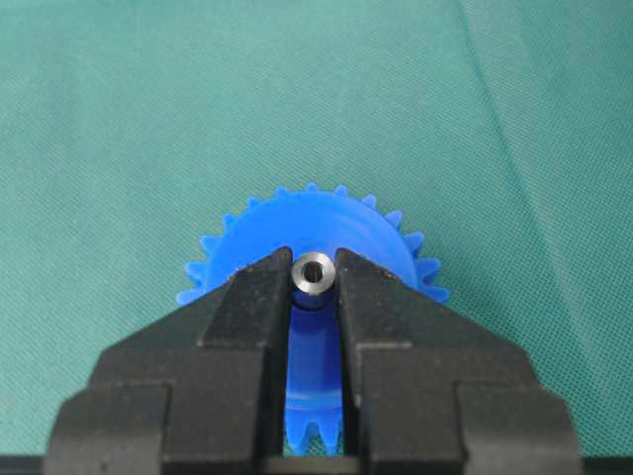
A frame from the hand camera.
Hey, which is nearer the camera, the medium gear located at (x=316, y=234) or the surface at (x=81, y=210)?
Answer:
The medium gear located at (x=316, y=234)
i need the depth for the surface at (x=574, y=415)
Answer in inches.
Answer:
7.8 in
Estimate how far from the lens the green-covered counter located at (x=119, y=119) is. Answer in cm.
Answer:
24.7 cm
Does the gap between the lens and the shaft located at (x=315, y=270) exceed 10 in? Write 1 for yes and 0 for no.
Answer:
0
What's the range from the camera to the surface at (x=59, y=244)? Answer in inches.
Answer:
8.9 in
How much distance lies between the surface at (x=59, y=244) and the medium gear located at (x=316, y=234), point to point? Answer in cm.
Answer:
10.2 cm
